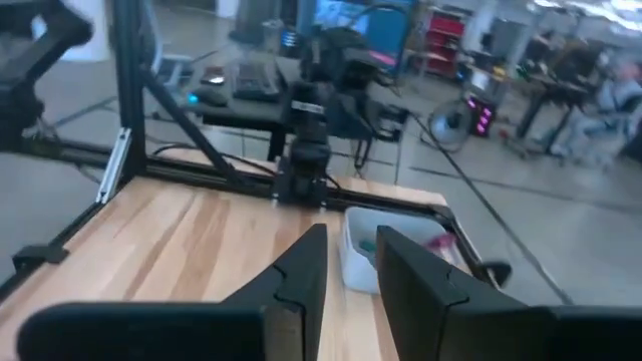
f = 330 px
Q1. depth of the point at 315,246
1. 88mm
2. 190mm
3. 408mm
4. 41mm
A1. 1. 88mm

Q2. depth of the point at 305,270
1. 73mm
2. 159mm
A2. 1. 73mm

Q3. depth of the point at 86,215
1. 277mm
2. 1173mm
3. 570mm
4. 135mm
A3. 3. 570mm

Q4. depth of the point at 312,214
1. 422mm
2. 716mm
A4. 2. 716mm

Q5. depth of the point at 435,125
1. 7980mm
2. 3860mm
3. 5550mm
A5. 2. 3860mm

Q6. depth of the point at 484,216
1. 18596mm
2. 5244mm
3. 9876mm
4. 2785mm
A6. 4. 2785mm

